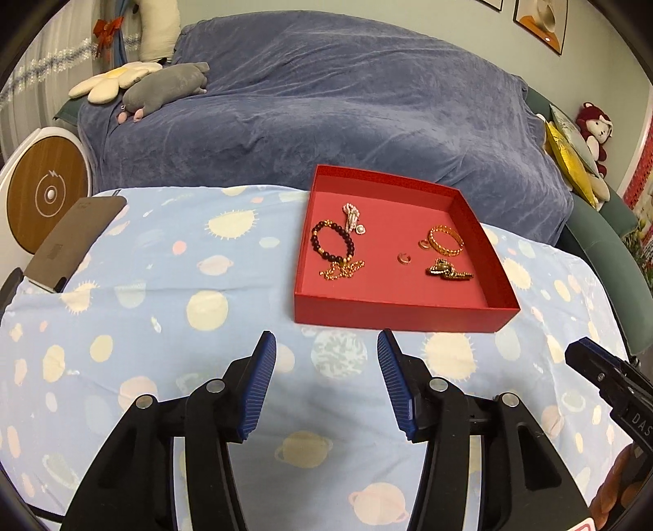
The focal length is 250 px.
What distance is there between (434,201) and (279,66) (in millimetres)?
992

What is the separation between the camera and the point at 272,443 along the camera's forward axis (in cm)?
16.3

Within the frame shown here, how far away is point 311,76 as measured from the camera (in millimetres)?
835

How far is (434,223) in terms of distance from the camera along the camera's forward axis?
372 mm

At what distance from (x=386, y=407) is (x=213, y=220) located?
30.4 centimetres

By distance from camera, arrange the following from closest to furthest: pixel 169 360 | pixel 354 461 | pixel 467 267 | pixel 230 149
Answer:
pixel 354 461 < pixel 169 360 < pixel 467 267 < pixel 230 149

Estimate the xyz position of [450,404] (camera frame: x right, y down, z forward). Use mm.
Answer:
(38, 40, 64)

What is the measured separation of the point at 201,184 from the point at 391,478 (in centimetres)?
92.1

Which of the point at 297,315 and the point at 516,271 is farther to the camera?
the point at 516,271

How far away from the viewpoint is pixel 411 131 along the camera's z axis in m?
0.709

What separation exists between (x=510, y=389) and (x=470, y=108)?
1.246 metres

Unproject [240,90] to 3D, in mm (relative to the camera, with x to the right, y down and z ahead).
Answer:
(-382, -805, 841)

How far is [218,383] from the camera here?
7.3cm

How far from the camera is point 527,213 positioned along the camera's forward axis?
2.526 ft

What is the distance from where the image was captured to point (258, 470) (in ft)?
0.480

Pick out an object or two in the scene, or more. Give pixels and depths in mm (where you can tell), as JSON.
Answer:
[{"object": "blue throw", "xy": [326, 102], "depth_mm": 790}, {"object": "dark bead bracelet", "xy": [333, 241]}, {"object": "shallow red tray", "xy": [403, 316], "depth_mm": 222}, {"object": "gold bangle", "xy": [445, 241]}, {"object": "small ring", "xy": [405, 258]}, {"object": "gold chain", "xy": [341, 269]}]

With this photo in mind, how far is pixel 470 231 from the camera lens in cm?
32.9

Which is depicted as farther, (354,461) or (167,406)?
(354,461)
